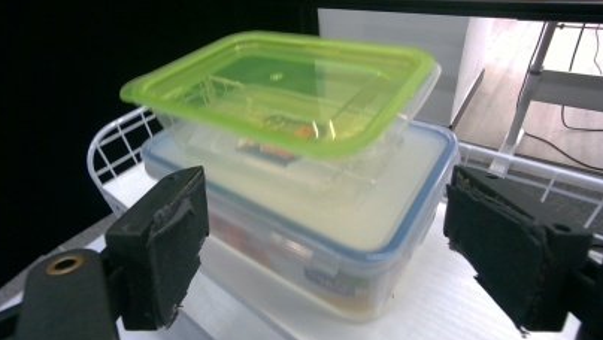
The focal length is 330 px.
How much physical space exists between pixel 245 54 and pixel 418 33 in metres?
1.502

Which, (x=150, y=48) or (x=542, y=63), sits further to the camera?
(x=542, y=63)

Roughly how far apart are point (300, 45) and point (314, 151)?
11.6 cm

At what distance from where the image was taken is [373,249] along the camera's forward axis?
0.146 metres

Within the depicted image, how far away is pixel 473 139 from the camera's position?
1.671 m

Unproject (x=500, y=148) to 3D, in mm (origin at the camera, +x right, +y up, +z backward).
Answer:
(946, 103, -1536)

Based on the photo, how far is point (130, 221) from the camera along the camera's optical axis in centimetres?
6.7

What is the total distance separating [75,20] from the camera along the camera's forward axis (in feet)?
2.845

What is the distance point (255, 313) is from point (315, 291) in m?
0.044

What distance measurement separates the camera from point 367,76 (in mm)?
192

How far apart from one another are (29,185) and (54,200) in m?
0.069

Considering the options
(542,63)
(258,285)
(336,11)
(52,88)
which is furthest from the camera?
(336,11)

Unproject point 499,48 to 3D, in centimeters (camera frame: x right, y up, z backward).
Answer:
(152.4, 93.8, -248.0)

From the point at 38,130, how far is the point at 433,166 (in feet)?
3.390

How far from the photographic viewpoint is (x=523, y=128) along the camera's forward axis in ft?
5.453

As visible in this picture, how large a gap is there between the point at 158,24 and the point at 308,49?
3.455ft

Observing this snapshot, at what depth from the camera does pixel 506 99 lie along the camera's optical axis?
6.346 feet

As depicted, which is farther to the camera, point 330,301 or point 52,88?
point 52,88

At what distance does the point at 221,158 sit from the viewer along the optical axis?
0.677 feet

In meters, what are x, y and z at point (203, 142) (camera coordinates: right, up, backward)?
(-0.067, 0.019, -0.221)

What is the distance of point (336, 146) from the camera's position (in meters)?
0.133

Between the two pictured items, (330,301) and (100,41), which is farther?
(100,41)

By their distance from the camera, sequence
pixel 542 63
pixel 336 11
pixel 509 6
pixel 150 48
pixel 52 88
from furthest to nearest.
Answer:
pixel 336 11 → pixel 542 63 → pixel 150 48 → pixel 52 88 → pixel 509 6
